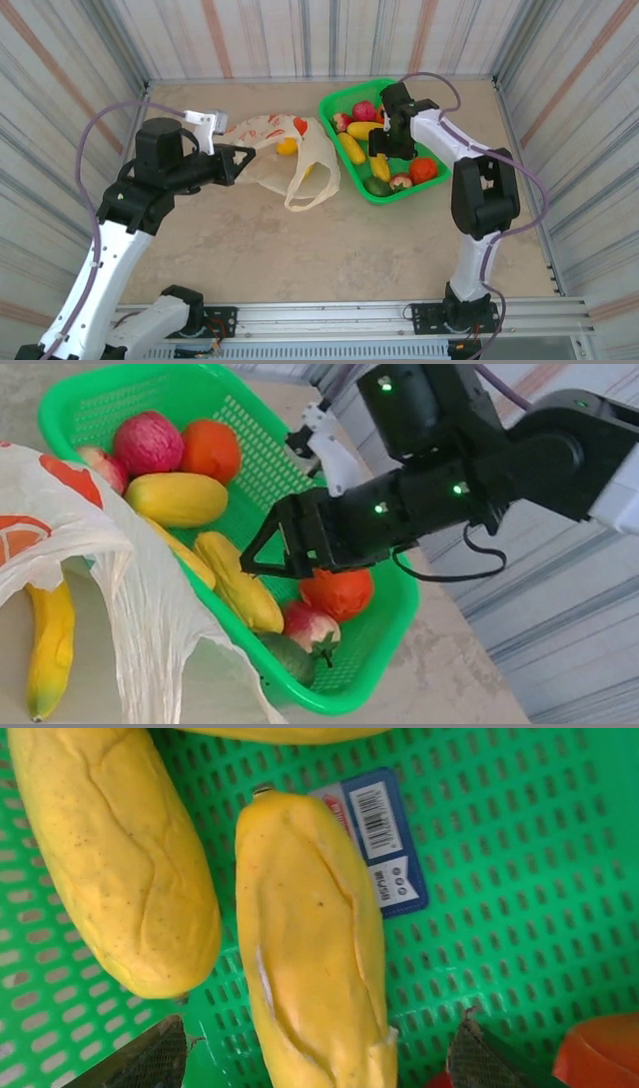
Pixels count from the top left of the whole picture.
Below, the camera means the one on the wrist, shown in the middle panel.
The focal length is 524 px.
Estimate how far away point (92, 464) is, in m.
0.469
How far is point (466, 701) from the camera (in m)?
0.681
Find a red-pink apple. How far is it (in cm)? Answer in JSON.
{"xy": [147, 443], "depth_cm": 51.1}
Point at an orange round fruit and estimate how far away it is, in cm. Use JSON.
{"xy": [211, 446], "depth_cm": 55.2}
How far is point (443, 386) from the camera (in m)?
0.335
